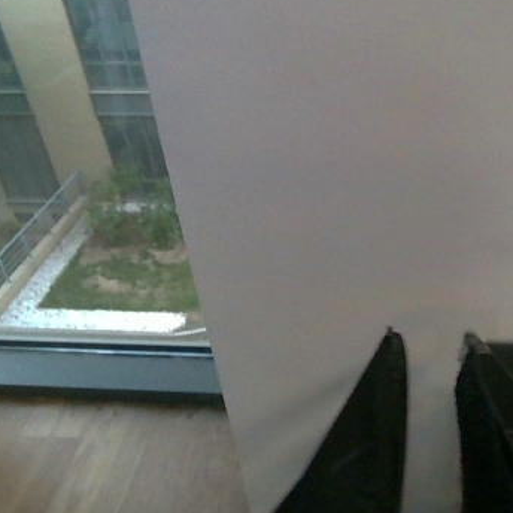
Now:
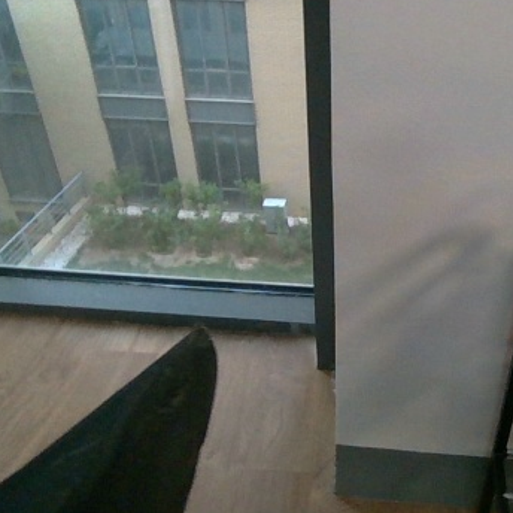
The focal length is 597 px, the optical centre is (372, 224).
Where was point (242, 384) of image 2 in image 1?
[175, 475]
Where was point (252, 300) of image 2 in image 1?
[193, 366]
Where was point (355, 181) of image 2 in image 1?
[230, 317]
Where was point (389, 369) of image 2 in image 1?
hidden
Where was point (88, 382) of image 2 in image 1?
out of view
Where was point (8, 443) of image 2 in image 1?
out of view
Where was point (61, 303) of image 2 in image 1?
out of view
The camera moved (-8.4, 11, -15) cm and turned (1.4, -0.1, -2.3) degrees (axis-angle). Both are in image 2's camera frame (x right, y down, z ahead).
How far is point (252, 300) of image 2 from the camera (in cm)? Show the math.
Same point in image 1: (193, 366)
Lens distortion: small
Corrected for the turn = (193, 366) rotated by (-1.4, 0.1, 2.3) degrees = (187, 374)
Disparity in y = 374 - 300 = 74 px
Pixels from centre = 374 - 224 = 150 px
Depth = (focal length * move down - pixels from centre * move ahead) / disparity = (597 * 11 - 150 * (-15)) / 74 = (6567 - (-2250)) / 74 = 8817 / 74 = 119.1 cm
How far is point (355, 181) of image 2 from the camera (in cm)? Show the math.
Same point in image 1: (230, 317)
Lens distortion: small
Corrected for the turn = (230, 317) rotated by (-1.4, 0.1, 2.3) degrees = (227, 326)
Disparity in y = 326 - 181 = 145 px
Pixels from centre = 326 - 224 = 102 px
Depth = (focal length * move down - pixels from centre * move ahead) / disparity = (597 * 11 - 102 * (-15)) / 145 = (6567 - (-1530)) / 145 = 8097 / 145 = 55.8 cm
